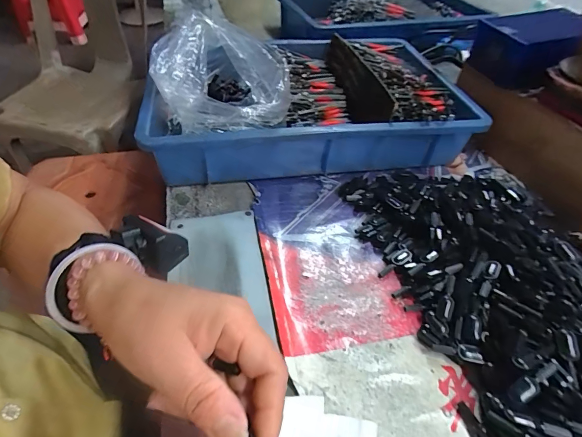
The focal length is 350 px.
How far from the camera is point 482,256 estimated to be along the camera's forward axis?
1.108ft

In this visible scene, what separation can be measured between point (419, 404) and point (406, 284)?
10.9 centimetres

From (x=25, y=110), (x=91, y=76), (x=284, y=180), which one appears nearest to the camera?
(x=284, y=180)

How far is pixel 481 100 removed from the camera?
0.50 meters

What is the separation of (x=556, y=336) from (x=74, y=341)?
1.543ft

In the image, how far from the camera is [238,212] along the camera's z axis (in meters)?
0.41

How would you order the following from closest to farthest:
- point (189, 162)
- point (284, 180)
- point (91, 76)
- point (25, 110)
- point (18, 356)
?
1. point (18, 356)
2. point (189, 162)
3. point (284, 180)
4. point (25, 110)
5. point (91, 76)

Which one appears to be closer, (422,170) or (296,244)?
(296,244)

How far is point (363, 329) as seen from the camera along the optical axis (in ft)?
1.05

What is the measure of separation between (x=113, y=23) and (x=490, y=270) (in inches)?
52.38

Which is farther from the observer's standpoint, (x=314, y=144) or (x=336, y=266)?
(x=314, y=144)

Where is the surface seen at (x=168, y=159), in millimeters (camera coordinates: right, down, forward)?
(-140, -67, 397)

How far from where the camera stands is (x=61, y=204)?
31.5 cm

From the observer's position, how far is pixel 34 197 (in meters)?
0.31

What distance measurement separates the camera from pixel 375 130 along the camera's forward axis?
0.42m

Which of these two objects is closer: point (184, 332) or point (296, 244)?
point (184, 332)

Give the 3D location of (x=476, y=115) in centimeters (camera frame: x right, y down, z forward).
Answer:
(24.6, -13.6, 45.9)

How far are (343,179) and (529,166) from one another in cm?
25.7

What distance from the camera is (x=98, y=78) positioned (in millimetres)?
1189

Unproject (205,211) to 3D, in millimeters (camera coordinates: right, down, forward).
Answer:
(-102, -8, 411)

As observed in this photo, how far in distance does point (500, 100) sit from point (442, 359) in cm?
36.0

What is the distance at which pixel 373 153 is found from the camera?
0.45 meters

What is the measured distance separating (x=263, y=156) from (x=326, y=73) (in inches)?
9.32
